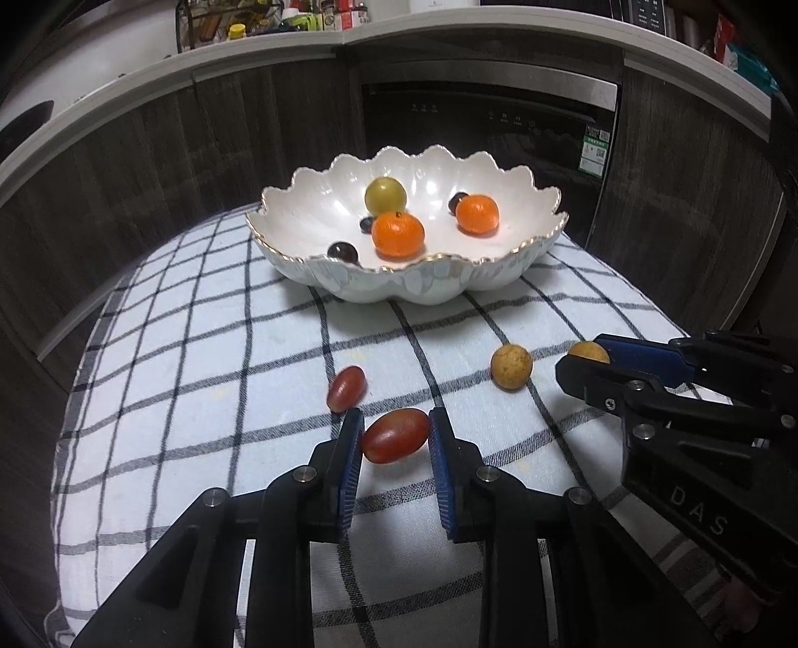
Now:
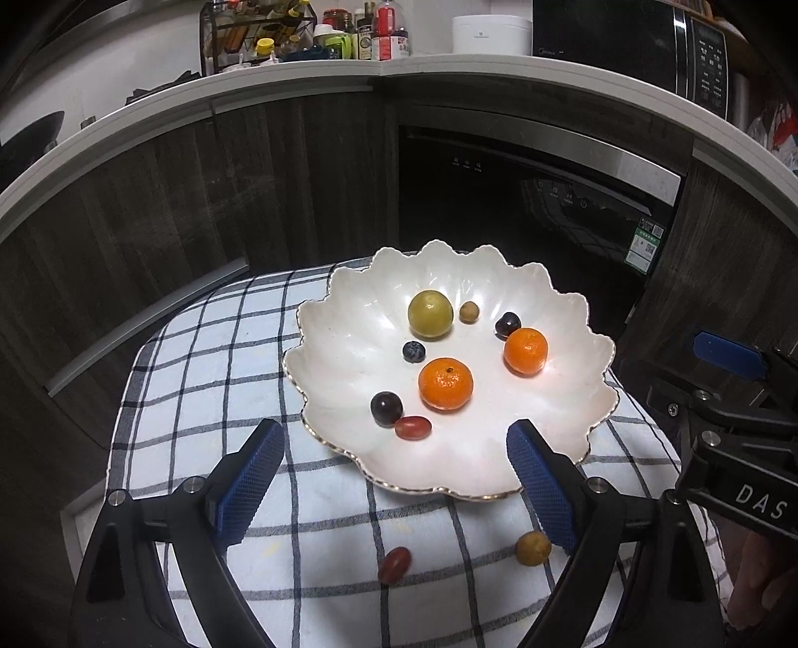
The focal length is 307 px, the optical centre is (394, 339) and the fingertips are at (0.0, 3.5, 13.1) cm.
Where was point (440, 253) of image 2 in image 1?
[393, 157]
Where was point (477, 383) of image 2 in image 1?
[428, 236]
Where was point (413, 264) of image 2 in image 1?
[369, 166]
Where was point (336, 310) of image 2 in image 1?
[298, 199]
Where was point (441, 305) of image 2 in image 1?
[394, 187]
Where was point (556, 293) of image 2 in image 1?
[501, 171]
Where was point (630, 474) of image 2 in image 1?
[610, 313]
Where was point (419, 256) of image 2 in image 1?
[374, 161]
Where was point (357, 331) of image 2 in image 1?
[318, 216]
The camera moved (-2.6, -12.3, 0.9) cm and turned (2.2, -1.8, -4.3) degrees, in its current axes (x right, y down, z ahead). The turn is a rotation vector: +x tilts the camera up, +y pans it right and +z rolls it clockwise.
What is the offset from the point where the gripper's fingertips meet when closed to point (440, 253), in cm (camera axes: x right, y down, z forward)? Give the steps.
Match in image 1: (393, 157)
Lens distortion: too large to triangulate
Depth by eye ~ 35.2 cm
Right of the camera ~ 5.5 cm
Down from the camera ~ -10.2 cm
Offset = (right, down, depth) - fingertips = (5.5, -10.2, 35.2) - (0.0, 3.5, 13.1) = (5.5, -13.7, 22.1) cm
If I closed now, would that point be between the fingertips? no
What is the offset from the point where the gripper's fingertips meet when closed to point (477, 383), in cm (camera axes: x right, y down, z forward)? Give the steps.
Match in image 1: (428, 236)
Lens distortion: small
Corrected for the turn = (428, 236) rotated by (-2.2, 1.8, 4.3) degrees = (444, 252)
Shift in y = 252 - 383 = -131 px
Pixels from centre = 252 - 339 = -87 px
Depth = (focal length * move down - pixels from centre * move ahead) / shift = (307 * (-12.3) - (-87) * 0.9) / (-131) = (-3776.1 - (-78.3)) / (-131) = -3697.8 / (-131) = 28.2 cm
Right of the camera ~ 7.9 cm
Down from the camera ~ 4.2 cm
Offset = (right, down, depth) - fingertips = (7.9, 4.2, 28.2) - (0.0, 3.5, 13.1) = (7.9, 0.7, 15.1) cm
If I closed now, would that point be between the fingertips? no
